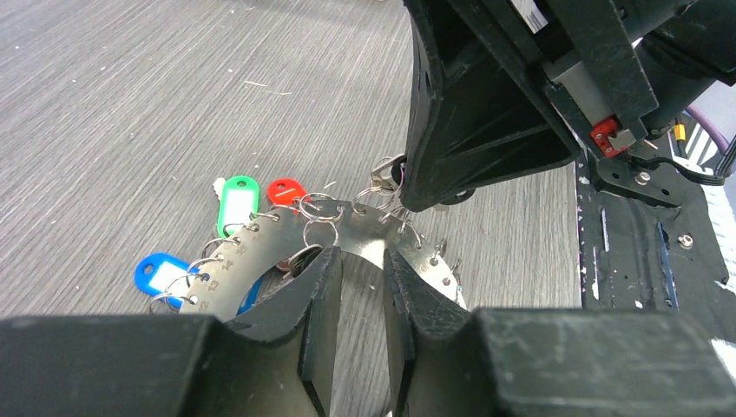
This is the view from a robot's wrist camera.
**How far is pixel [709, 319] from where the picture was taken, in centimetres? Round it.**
About 24 centimetres

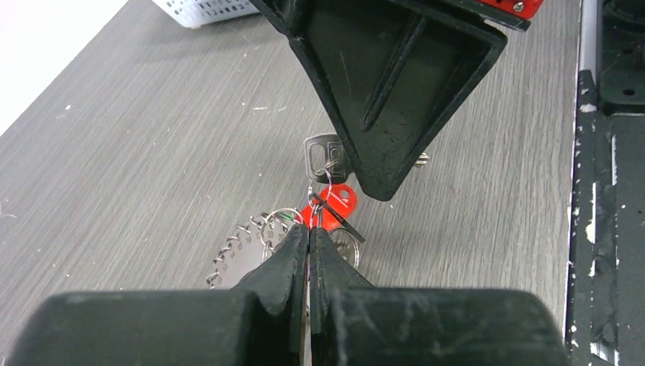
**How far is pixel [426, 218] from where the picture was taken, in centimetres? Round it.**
About 24 centimetres

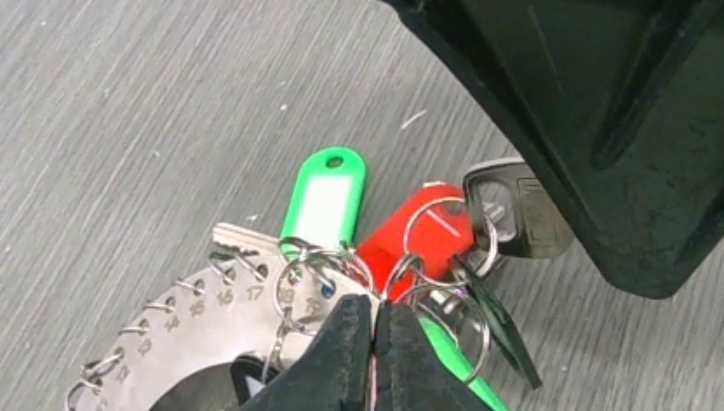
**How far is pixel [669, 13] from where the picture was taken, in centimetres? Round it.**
About 10 centimetres

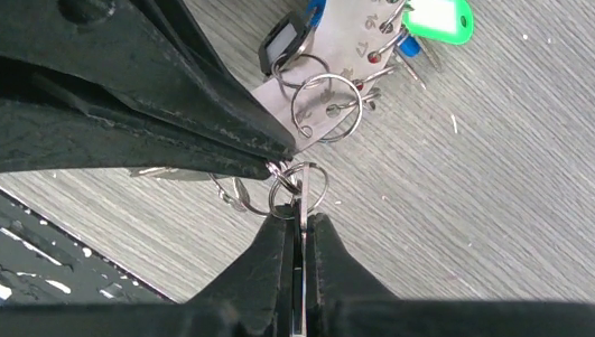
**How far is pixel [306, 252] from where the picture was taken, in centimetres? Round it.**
About 11 centimetres

